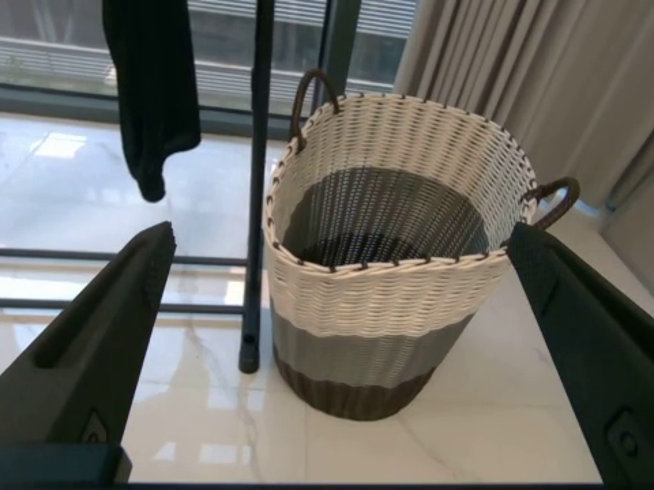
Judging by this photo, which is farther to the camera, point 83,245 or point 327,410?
point 83,245

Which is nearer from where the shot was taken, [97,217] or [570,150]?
[97,217]

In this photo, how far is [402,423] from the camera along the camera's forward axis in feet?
2.746

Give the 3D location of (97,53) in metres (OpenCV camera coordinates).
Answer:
(-0.745, -0.621, 1.374)

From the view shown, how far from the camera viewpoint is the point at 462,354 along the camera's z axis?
0.980 m

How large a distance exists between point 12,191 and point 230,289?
665mm

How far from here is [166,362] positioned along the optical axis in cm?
85.1

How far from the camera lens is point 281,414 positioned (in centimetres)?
81.1

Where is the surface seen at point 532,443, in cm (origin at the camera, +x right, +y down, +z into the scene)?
(39.1, 37.9, 85.3)

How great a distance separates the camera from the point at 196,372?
84.8 cm

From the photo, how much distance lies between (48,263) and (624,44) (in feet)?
5.172

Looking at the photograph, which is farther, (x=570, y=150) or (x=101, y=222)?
(x=570, y=150)

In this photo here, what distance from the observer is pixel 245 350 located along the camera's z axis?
867 millimetres

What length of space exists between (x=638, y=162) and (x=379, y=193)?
3.231 ft

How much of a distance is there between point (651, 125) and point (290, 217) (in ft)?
3.995

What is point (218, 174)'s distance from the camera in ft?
4.328

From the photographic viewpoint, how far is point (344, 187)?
86.8 cm

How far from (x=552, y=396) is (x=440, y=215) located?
0.445m

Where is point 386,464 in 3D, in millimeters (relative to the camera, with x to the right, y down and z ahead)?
(103, 388, 776)

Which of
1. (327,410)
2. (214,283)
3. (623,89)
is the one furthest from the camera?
(623,89)

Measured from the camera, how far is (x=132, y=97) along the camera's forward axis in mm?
641

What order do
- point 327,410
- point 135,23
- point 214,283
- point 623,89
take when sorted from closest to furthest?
point 135,23
point 327,410
point 214,283
point 623,89

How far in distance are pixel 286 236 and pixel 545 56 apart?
924 mm
